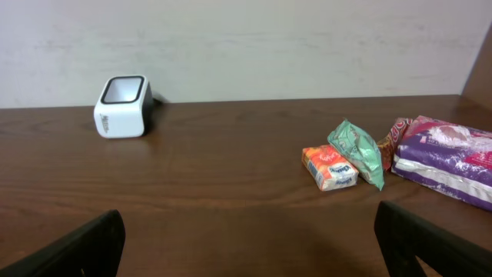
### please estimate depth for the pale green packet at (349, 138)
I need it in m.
0.376

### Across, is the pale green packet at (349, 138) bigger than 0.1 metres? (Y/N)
N

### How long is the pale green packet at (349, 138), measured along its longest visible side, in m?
0.099

